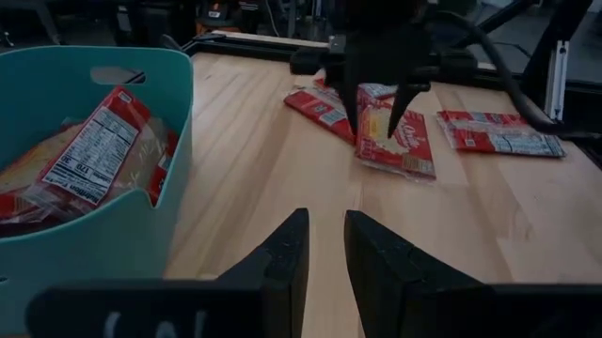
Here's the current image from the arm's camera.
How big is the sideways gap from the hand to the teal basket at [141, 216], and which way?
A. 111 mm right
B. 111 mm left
B. 111 mm left
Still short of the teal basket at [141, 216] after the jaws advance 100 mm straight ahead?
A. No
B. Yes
A. No
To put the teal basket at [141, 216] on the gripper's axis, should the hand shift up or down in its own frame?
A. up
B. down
B. down
